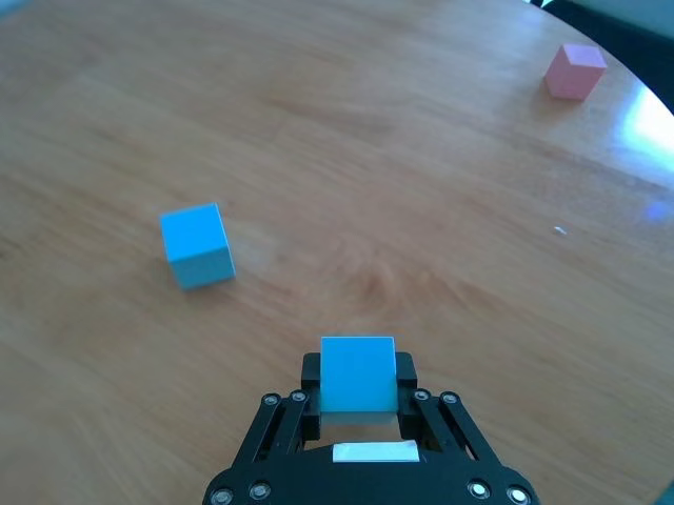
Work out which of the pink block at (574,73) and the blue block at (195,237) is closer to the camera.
The blue block
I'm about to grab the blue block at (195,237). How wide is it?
3.0 cm
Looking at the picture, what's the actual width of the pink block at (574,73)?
3.9 cm
